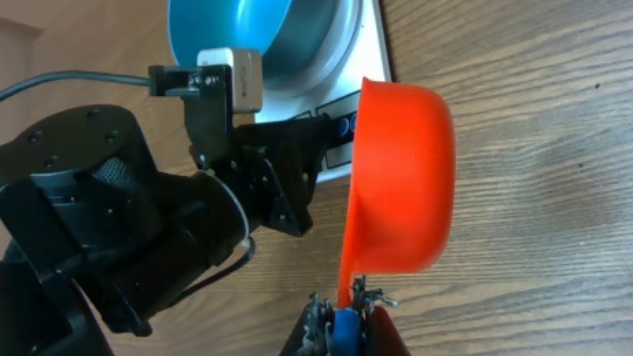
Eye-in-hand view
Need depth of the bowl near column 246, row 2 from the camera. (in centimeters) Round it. 43 cm
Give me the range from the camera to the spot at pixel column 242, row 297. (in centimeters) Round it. 48 cm
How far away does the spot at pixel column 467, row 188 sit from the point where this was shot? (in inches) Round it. 13 in
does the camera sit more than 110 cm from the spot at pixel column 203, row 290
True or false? false
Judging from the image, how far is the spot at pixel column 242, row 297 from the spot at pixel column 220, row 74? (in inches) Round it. 11 in
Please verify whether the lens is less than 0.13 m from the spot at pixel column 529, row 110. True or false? false
